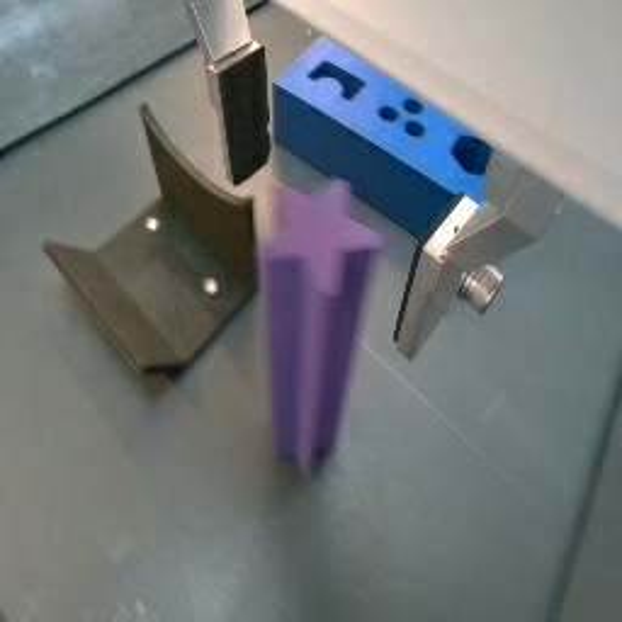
Prompt: How far are the surface at (110, 577) and the surface at (392, 533) from each other?
Response: Approx. 168 millimeters.

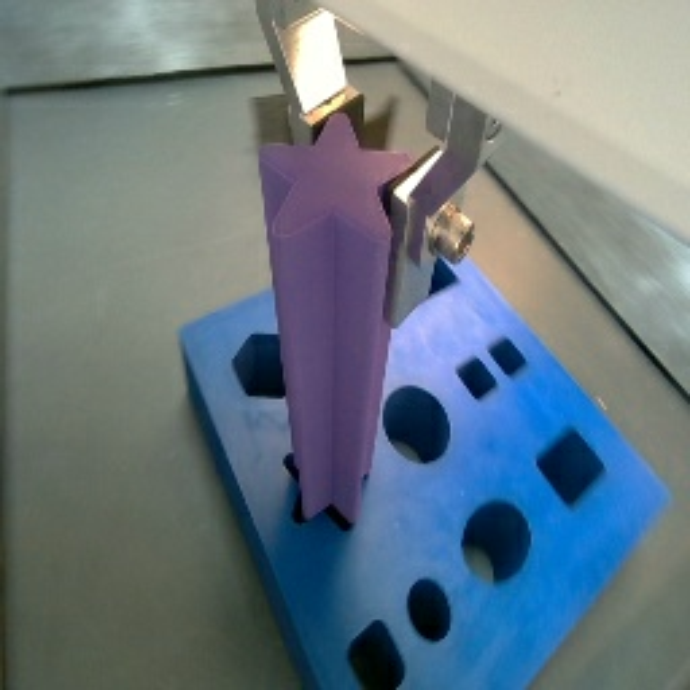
Prompt: How far are the surface at (82, 187) and the surface at (52, 648) from each other?
Response: Approx. 314 millimeters.

